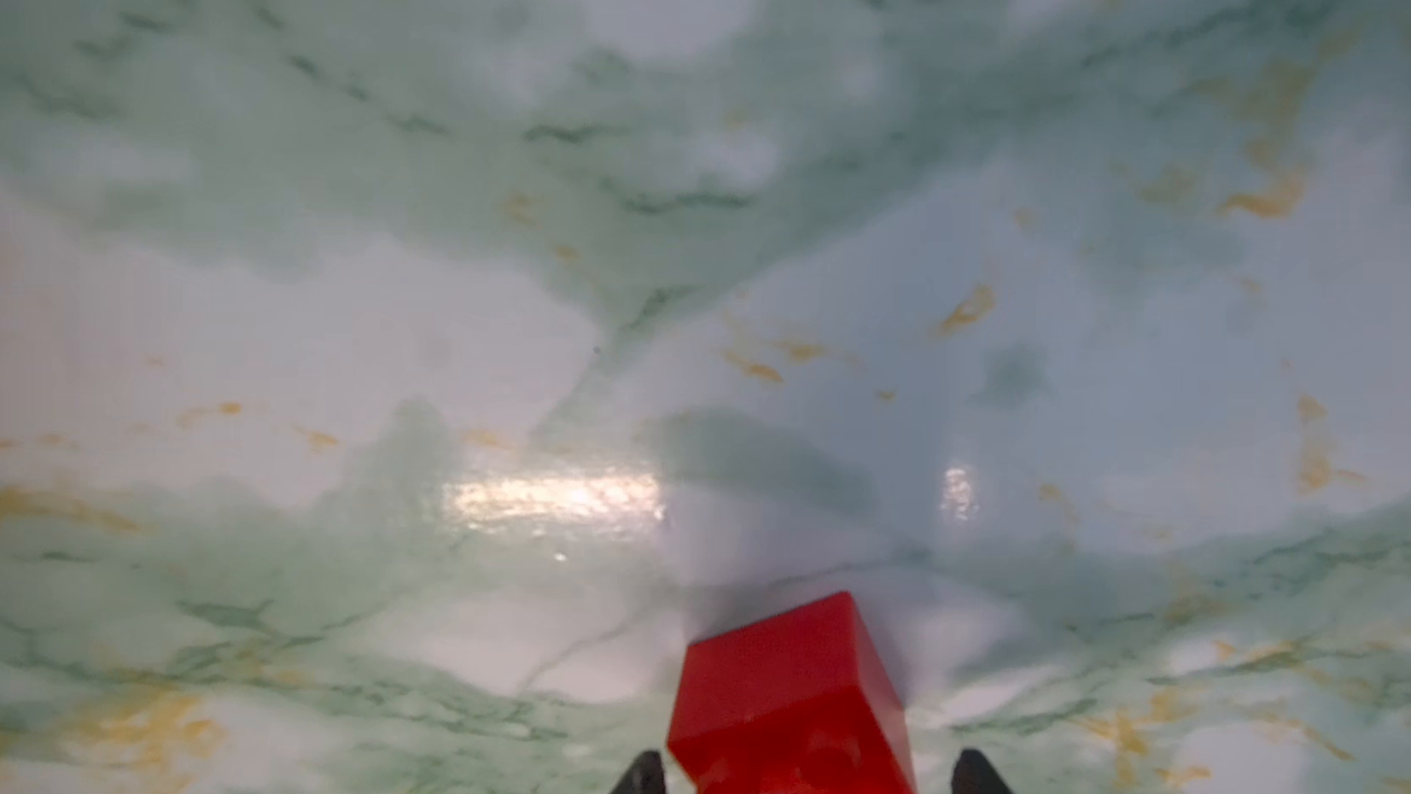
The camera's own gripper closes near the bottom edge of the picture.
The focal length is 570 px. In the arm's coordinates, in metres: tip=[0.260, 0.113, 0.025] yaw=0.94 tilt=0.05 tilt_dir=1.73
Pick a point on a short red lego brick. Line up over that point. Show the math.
Short red lego brick: pixel (788, 740)
Spot straight below the gripper: (790, 788)
Error right in the image ≈ -0.001 m
Error up in the image ≈ 0.014 m
Image right, in the arm's axes = (cos(yaw), sin(yaw)) = (cos(0.94), sin(0.94)) = (0.590, 0.808)
Image up, in the arm's axes = (-sin(yaw), cos(yaw)) = (-0.808, 0.590)
Move = error right × image right + error up × image up = -0.001 × (0.590, 0.808) + 0.014 × (-0.808, 0.590) = (-0.012, 0.007) m
Target = tip + move = (0.260, 0.113) + (-0.012, 0.007) = (0.248, 0.120) m
Distance to move = √((-0.012)² + 0.007²) = 0.014 m
Already lined up (within 0.02 m)? 0.014 < 0.02, so yes
